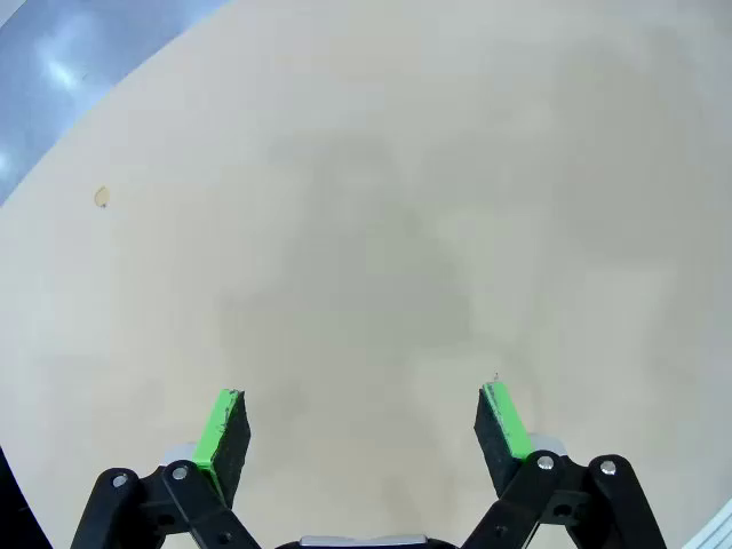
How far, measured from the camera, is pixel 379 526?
241mm

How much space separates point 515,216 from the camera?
257 millimetres

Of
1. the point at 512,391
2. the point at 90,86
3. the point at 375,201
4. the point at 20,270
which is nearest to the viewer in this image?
the point at 512,391

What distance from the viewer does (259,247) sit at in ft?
0.89

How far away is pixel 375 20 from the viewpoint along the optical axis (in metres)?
0.29

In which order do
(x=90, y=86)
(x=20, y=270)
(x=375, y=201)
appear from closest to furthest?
(x=375, y=201), (x=20, y=270), (x=90, y=86)

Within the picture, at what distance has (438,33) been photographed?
0.919 feet

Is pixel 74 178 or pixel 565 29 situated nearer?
pixel 565 29

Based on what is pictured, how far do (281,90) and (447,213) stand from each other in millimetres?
154

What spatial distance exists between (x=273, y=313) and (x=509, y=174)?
182mm

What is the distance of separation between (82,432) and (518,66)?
1.485 feet

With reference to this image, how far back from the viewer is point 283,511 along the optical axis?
0.25 m

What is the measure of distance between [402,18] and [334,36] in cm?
5.6

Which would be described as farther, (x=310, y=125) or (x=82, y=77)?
(x=82, y=77)

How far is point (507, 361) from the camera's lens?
0.25m

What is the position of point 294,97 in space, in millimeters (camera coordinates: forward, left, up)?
(284, 52, 136)

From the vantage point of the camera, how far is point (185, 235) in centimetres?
28.0

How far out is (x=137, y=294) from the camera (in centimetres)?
27.9

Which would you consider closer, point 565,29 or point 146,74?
point 565,29

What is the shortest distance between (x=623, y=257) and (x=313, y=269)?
0.21 meters

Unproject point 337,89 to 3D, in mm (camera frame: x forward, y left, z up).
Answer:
(281, 20, 140)

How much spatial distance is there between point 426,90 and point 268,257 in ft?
0.53

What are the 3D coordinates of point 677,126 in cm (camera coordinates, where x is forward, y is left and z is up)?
(25.1, -25.3, 12.5)
